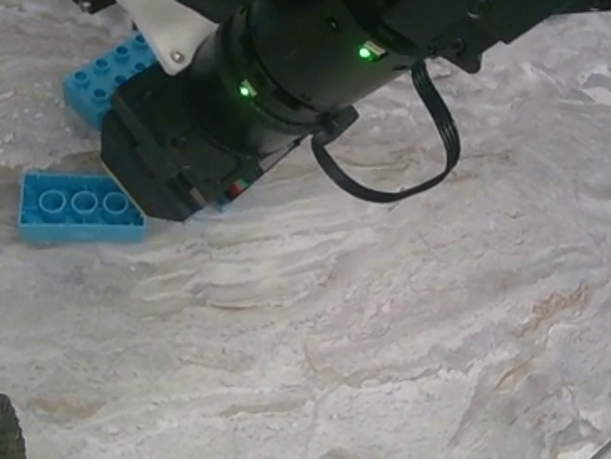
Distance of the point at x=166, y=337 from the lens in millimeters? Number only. 356
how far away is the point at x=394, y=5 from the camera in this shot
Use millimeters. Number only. 179
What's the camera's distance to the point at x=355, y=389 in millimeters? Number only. 372
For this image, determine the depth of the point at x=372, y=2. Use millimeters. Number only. 191
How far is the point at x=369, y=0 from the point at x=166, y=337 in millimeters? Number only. 226
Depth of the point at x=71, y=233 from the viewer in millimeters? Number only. 352
